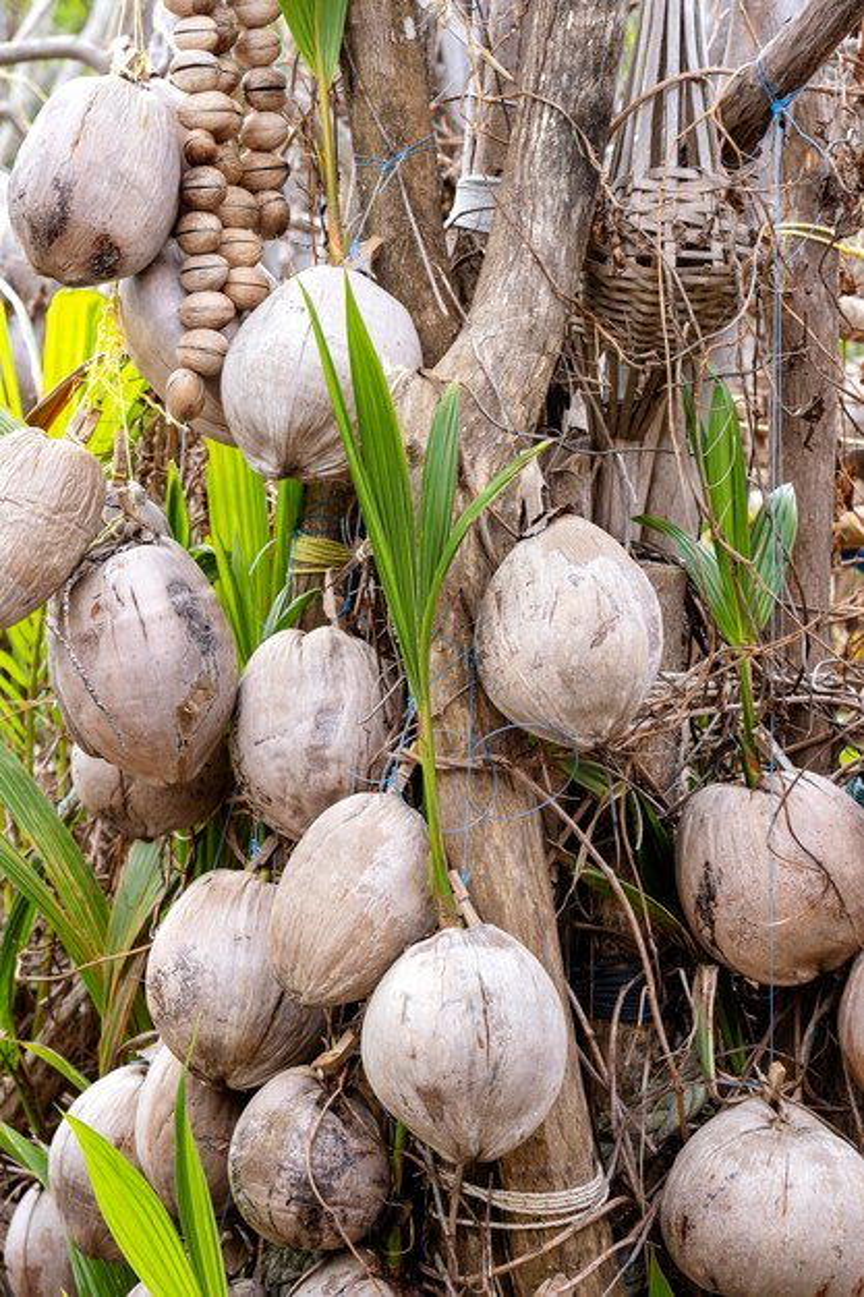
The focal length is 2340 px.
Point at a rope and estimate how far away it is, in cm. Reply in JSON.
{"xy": [537, 1202], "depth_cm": 239.6}
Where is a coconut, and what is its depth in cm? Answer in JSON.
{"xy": [144, 661], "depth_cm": 237.9}
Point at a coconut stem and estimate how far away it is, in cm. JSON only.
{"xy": [434, 815], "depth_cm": 227.9}
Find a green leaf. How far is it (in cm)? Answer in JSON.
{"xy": [438, 487], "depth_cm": 229.0}
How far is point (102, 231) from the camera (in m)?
2.411
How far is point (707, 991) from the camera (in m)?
2.574
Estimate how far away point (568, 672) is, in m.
2.249
